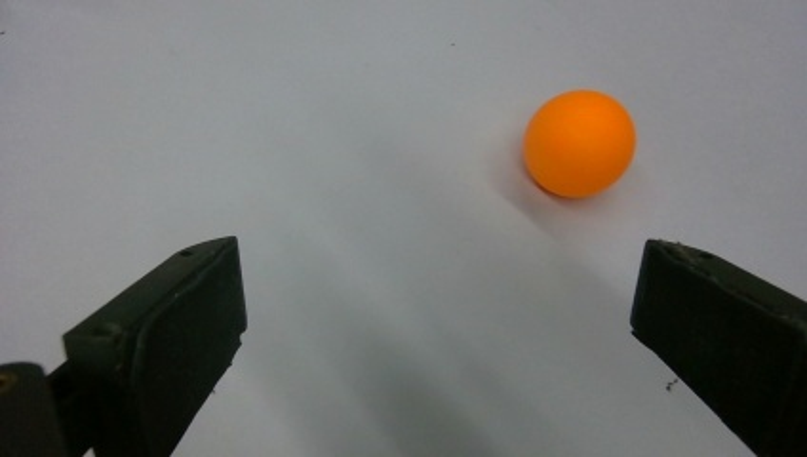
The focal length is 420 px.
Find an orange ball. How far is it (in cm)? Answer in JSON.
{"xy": [581, 134], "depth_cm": 14.1}
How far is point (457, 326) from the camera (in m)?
0.146
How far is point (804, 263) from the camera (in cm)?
16.1
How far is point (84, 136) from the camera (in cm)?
17.2
